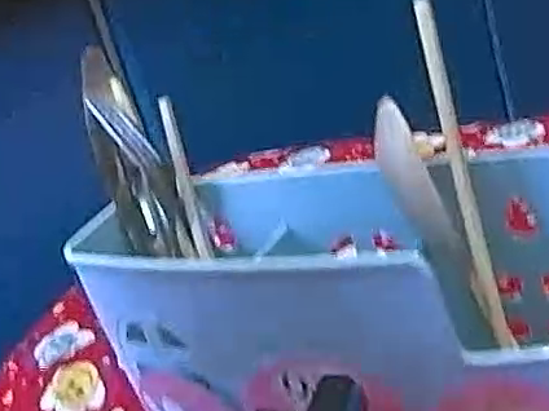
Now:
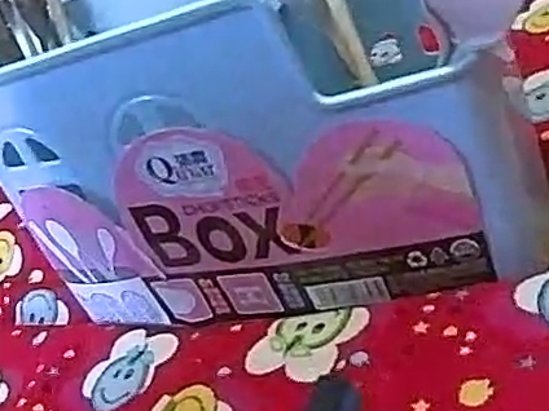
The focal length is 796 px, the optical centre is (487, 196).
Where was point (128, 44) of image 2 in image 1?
[282, 277]
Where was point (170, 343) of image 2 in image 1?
out of view
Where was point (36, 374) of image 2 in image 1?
out of view
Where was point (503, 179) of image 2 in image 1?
out of view
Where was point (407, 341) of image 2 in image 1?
out of view
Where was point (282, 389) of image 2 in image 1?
out of view
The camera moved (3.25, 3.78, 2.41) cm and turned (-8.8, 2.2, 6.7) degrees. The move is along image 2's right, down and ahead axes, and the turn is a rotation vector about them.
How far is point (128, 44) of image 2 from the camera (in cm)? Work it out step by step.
In image 1: (282, 277)
Lens distortion: too large to triangulate
Depth ≈ 19.8 cm
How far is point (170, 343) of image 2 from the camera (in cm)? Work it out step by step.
In image 1: out of view, so can't triangulate
Depth ≈ 25.9 cm
